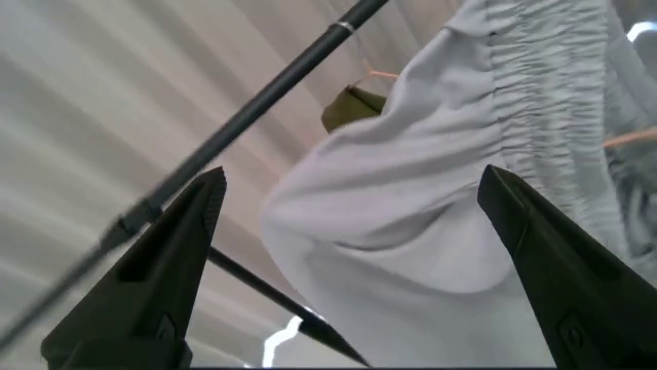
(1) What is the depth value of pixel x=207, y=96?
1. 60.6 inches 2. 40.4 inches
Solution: 2
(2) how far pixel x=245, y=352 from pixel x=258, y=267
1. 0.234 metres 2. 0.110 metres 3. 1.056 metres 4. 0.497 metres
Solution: 4
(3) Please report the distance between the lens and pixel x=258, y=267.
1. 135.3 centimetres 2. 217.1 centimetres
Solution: 1
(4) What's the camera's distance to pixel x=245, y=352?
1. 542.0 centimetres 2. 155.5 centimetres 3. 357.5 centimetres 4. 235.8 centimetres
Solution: 2
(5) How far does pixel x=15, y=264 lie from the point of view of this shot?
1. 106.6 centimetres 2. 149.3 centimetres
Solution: 1
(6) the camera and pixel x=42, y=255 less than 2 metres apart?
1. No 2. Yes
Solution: 2
